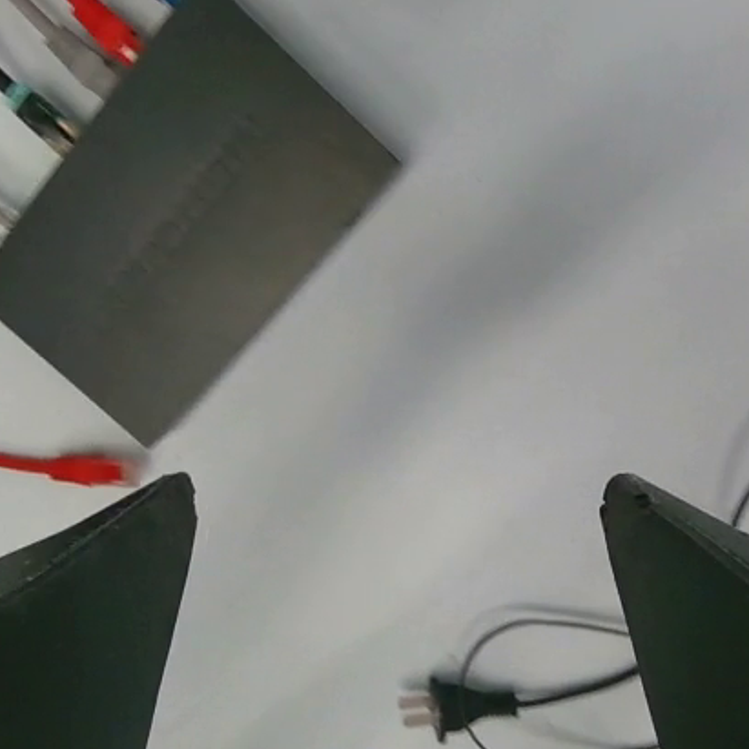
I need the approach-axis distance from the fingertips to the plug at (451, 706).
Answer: 2.5 centimetres
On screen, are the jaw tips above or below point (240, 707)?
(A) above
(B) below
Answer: A
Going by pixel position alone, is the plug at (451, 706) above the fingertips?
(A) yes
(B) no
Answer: B
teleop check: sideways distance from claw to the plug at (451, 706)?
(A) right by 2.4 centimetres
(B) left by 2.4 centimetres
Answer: A
